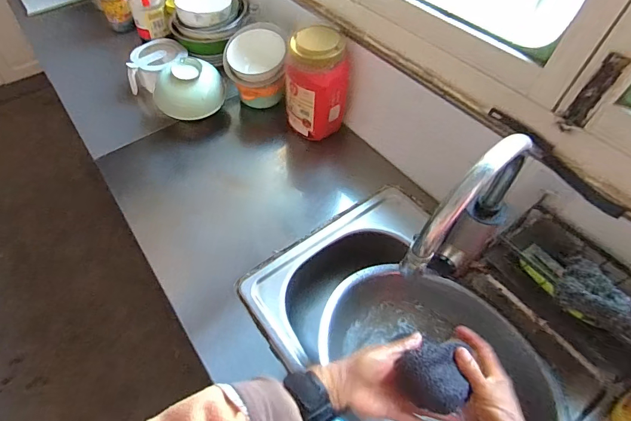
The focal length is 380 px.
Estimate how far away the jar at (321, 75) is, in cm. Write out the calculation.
Edges: (317, 25), (317, 140)
Actual span ≈ 25.5 cm
Apparent span = 140 − 25 = 115 px
Depth = focal length × actual span / apparent span = 380 × 25.5 / 115 = 84.3 cm
